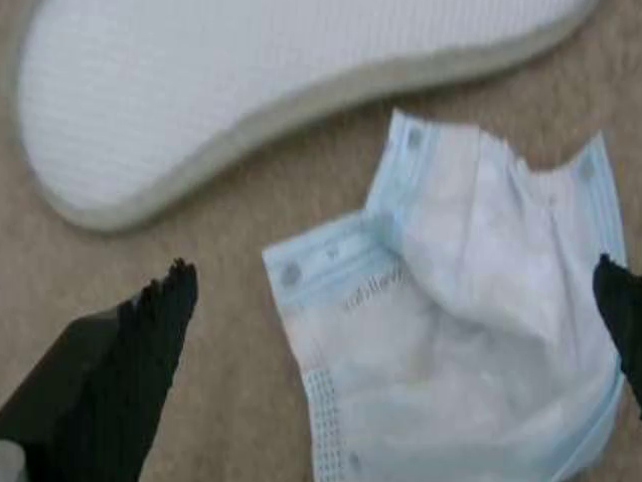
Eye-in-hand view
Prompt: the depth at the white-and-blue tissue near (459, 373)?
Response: 14.2 cm

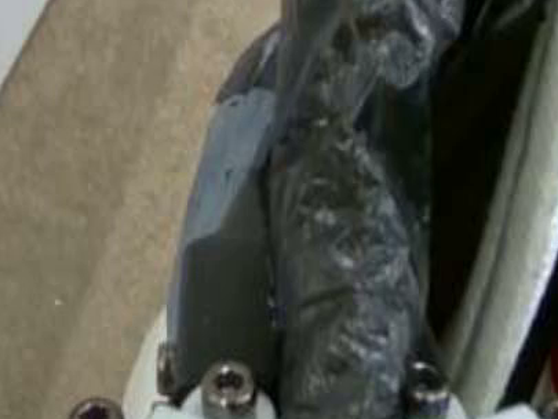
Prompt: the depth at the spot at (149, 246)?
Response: 58.7 cm

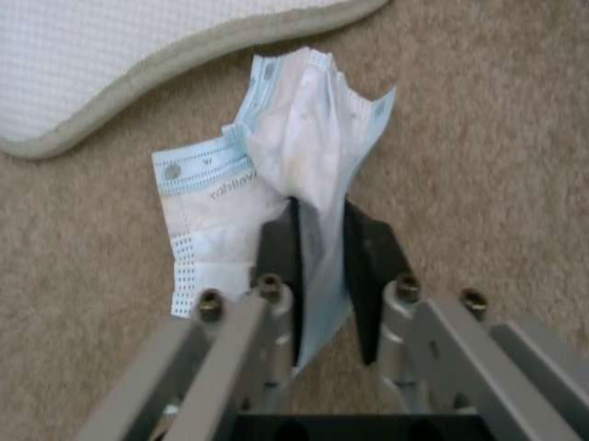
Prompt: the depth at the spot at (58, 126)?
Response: 14.1 cm

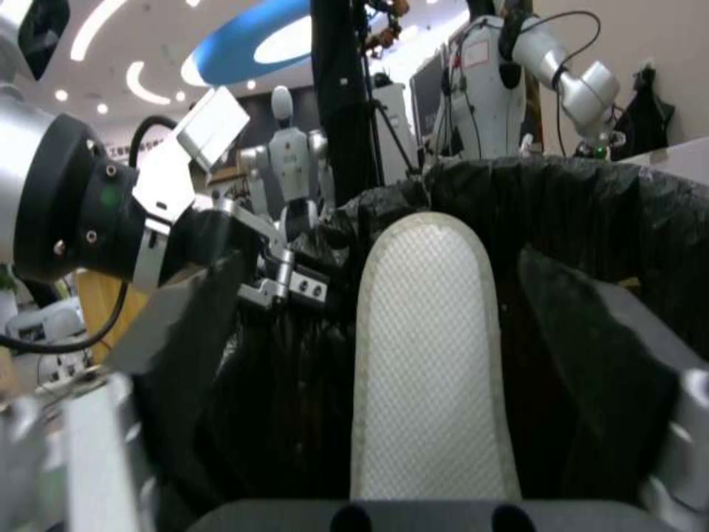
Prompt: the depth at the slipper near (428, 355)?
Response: 23.7 cm

